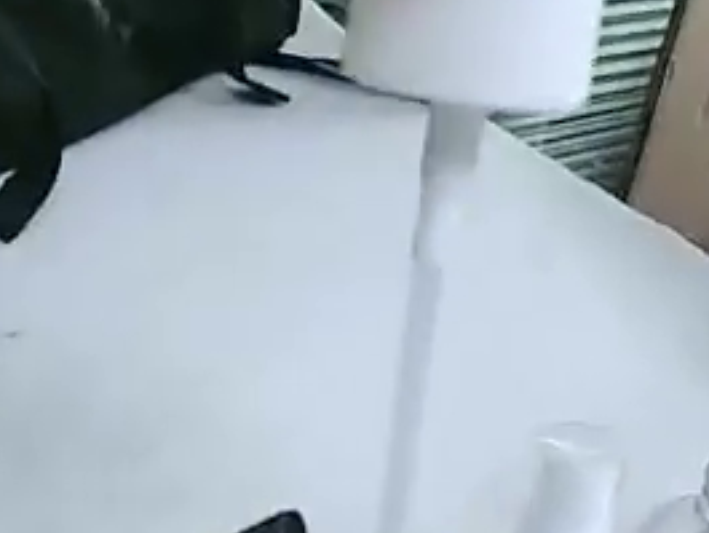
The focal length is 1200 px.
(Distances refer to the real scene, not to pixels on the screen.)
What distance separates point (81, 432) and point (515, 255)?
24.4cm

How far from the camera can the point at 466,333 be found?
0.520m

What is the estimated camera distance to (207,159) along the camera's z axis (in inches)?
24.24

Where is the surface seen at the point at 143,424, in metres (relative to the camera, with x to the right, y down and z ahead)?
(-0.077, 0.057, 0.435)

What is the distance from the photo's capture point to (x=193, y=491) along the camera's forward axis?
16.14 inches

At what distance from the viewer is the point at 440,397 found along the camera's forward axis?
18.78 inches

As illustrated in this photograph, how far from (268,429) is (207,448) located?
26 millimetres

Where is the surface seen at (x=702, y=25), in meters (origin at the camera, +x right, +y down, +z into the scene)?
(0.340, -0.234, 1.192)

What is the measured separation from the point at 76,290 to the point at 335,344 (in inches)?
4.30

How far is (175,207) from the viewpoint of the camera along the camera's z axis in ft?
1.872

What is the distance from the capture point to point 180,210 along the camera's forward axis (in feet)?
1.867

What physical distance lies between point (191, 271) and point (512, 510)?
18.3cm

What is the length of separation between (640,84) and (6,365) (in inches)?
34.85

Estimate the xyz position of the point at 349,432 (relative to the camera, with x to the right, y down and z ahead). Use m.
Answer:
(-0.002, 0.062, 0.450)

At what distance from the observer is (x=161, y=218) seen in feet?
1.841

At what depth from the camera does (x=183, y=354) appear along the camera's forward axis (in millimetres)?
475

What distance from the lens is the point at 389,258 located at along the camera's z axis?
564 mm
